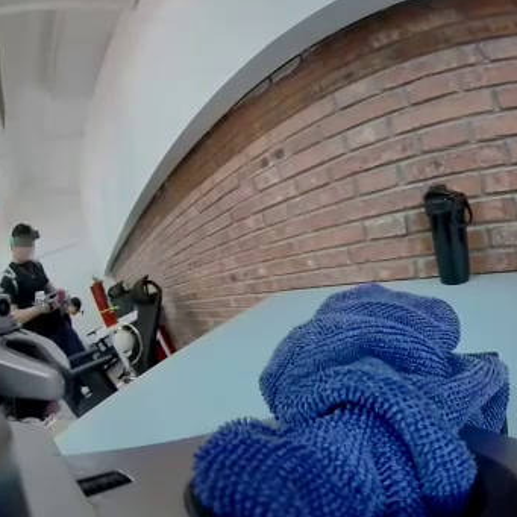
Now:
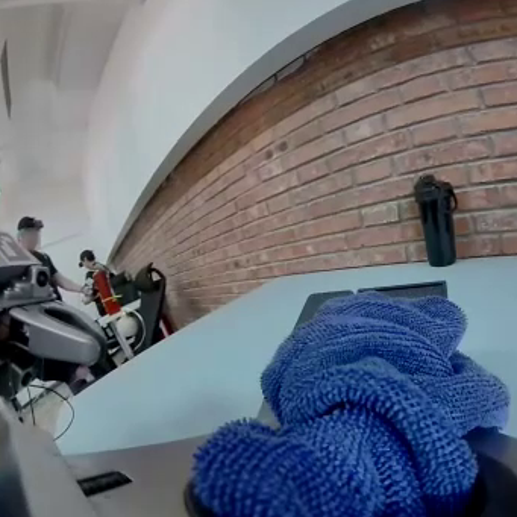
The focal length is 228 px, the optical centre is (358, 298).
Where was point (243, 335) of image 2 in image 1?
[239, 368]
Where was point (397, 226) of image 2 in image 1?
[405, 240]
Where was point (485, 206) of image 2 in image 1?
[501, 218]
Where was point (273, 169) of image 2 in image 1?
[270, 177]
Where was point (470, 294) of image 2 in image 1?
[487, 318]
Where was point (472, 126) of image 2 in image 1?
[486, 130]
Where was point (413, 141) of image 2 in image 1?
[421, 147]
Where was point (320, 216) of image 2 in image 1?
[321, 228]
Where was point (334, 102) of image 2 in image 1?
[334, 104]
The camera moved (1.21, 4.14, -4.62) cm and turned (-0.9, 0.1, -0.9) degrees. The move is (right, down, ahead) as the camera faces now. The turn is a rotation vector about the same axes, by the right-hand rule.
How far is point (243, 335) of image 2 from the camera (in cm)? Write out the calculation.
Match in image 1: (239, 368)
Lens distortion: too large to triangulate
Depth ≈ 41.6 cm
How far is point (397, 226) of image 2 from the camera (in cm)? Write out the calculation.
Match in image 1: (405, 240)
Lens distortion: small
Corrected for the turn = (405, 240) rotated by (0.9, -0.1, 0.9) degrees = (406, 237)
Shift in y = 237 - 226 = 11 px
Pixels from centre = 237 - 298 = -61 px
Depth = (focal length · move down - pixels from centre · move ahead) / shift = (228 · 4.14 - (-61) · (-4.62)) / 11 = (943.92 - 281.82) / 11 = 662.1 / 11 = 60.2 cm
